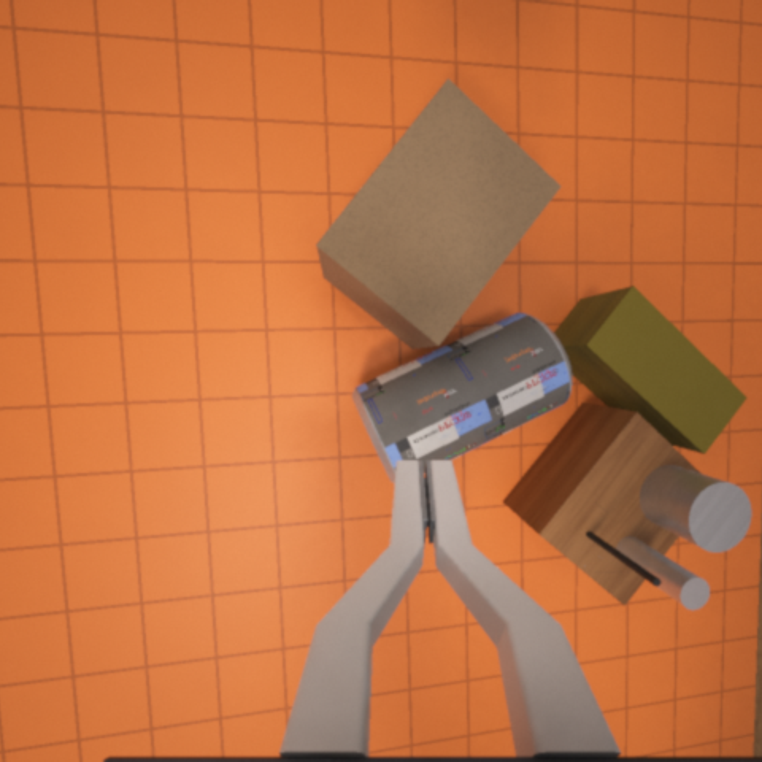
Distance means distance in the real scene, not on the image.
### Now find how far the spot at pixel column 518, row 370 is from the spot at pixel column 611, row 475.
~96 mm

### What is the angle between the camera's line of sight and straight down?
~7 degrees

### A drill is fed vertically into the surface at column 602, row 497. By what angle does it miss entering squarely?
~0 degrees

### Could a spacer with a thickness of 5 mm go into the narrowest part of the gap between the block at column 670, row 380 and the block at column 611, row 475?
yes

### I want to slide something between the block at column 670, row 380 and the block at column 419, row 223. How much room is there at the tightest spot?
~77 mm

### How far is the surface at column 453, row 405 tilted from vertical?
~82 degrees

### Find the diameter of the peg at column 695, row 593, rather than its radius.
~17 mm

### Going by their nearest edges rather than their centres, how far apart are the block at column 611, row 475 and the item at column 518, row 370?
~35 mm

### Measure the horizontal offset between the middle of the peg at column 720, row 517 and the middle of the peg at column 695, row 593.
~43 mm

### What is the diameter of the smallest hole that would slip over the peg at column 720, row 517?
~40 mm

